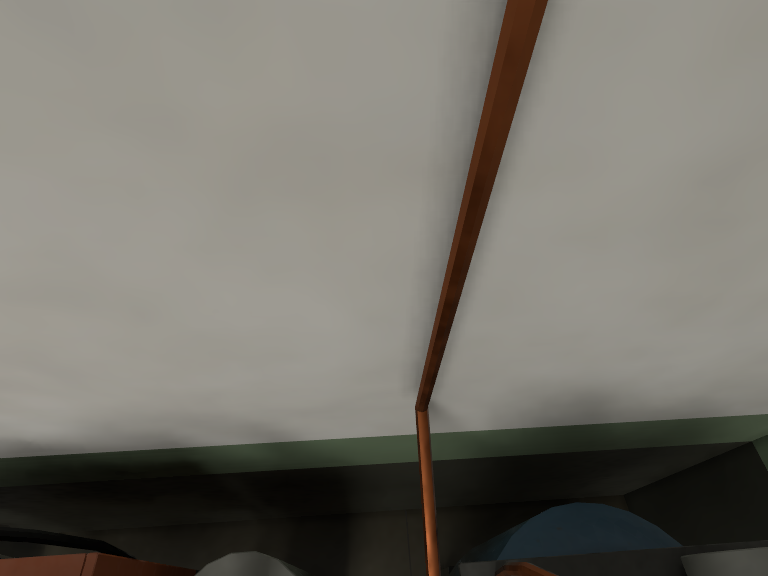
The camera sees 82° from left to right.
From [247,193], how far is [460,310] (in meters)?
0.363

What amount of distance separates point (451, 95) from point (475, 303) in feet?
1.138

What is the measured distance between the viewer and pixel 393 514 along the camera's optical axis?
2154 millimetres

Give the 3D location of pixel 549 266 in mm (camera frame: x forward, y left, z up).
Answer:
(599, -224, 29)

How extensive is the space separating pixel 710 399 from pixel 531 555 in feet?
1.920

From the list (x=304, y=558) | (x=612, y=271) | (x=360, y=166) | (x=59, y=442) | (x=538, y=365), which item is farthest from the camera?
(x=304, y=558)

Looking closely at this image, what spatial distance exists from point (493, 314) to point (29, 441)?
43.25 inches

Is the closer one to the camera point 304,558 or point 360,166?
point 360,166

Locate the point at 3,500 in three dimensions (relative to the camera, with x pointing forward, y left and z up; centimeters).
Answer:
(148.5, 127.7, -71.3)

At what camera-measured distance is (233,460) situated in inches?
49.99

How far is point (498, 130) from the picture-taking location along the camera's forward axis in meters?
0.365

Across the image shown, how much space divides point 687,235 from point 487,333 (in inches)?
12.32

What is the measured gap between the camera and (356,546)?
2.072m

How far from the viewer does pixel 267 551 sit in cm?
205.2

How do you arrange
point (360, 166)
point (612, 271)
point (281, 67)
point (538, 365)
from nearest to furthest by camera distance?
point (281, 67) < point (360, 166) < point (612, 271) < point (538, 365)

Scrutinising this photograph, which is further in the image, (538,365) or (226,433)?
(226,433)

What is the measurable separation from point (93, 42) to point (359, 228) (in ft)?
0.940

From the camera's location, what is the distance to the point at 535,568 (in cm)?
66.1

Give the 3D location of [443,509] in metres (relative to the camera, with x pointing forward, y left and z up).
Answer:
(2.172, -0.292, -1.087)

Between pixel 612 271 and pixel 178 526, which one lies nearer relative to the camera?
pixel 612 271

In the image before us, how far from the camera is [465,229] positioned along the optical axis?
18.33 inches

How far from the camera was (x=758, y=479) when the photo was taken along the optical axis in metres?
1.460

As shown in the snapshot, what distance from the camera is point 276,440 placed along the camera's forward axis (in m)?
1.144
